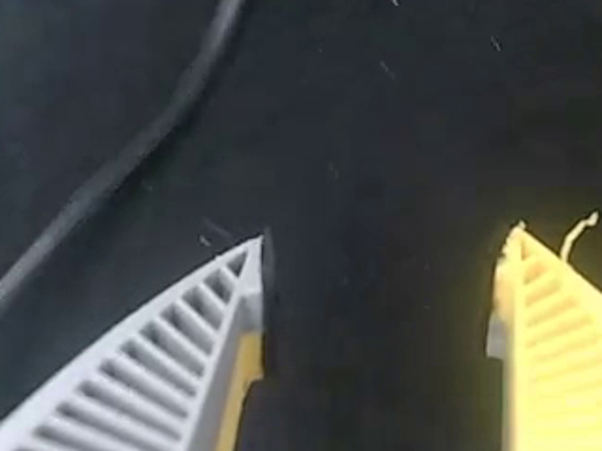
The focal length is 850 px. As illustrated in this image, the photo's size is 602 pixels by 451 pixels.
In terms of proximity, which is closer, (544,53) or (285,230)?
(285,230)

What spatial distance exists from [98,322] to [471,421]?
0.267 feet

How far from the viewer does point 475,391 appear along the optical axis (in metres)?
0.188

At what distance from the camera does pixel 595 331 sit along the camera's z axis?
9.9cm

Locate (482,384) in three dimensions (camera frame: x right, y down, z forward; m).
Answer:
(0.040, 0.035, 0.189)

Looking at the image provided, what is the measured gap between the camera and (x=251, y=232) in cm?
19.5

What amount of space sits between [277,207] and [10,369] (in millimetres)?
64

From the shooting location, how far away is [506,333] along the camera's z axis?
0.106 m

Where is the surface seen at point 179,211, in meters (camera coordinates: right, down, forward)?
(-0.027, -0.003, 0.194)

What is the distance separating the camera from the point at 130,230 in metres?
0.192

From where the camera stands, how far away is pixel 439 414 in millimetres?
186

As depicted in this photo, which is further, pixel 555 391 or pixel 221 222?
pixel 221 222

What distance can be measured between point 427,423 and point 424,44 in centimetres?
9.4

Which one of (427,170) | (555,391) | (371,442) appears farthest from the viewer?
(427,170)

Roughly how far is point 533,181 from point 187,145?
0.084 metres

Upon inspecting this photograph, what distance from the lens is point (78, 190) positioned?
19.3 centimetres

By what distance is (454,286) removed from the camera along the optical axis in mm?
196

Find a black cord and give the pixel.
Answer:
[162,134]
